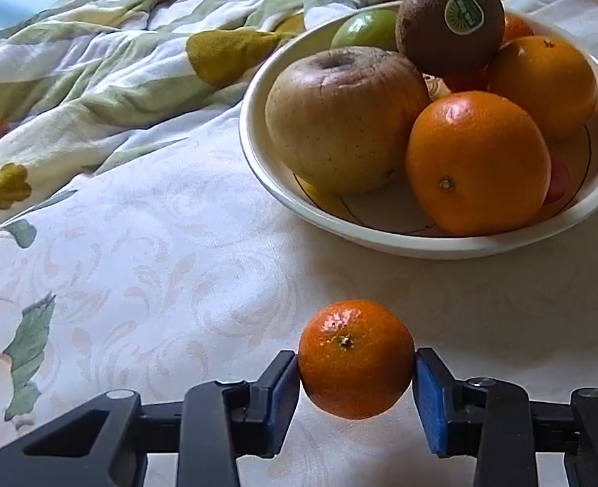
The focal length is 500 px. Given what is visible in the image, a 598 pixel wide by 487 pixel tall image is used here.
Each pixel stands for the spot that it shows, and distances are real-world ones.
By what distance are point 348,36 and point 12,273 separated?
228 millimetres

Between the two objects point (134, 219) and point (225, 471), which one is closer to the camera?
point (225, 471)

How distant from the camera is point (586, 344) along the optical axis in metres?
0.17

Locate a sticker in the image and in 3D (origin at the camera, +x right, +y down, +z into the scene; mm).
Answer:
[454, 22], at (64, -95, 193)

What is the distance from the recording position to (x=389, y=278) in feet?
0.68

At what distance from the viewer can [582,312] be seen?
0.18m

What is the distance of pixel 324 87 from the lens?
0.19 meters

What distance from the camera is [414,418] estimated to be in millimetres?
170

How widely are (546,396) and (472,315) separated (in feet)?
0.14

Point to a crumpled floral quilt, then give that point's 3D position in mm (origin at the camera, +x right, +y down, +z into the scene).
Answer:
[21, 102], at (-450, -223, 697)

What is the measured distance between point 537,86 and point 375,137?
0.08m

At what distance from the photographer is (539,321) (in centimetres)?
18.1

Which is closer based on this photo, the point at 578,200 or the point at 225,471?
the point at 225,471

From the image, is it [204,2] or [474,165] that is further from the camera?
[204,2]

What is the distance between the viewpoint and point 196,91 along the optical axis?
2.059 ft

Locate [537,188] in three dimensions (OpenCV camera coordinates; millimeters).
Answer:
(85, -20, 165)

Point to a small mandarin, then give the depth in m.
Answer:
(356, 358), 0.131 m

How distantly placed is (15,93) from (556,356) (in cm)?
81.0

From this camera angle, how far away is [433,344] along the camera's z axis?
0.609ft

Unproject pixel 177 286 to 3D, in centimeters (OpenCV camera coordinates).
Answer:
(-5.6, 2.0, 22.9)

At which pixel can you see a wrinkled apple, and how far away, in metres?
[344,118], 0.187 metres
